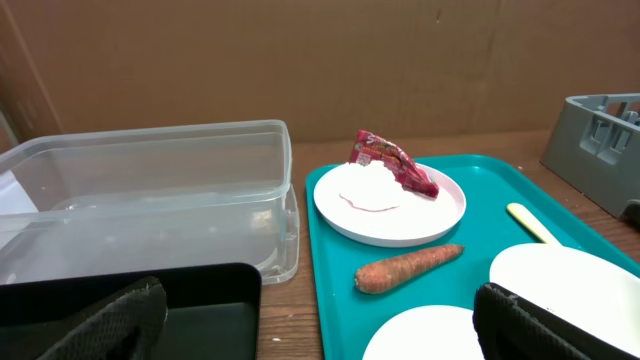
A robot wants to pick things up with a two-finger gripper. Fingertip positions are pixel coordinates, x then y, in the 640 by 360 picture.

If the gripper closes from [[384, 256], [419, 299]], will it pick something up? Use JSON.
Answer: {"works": true}

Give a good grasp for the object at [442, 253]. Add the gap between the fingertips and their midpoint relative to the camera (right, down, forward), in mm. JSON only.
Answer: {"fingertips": [[375, 259], [452, 279]], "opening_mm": 74, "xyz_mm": [88, 85, 314]}

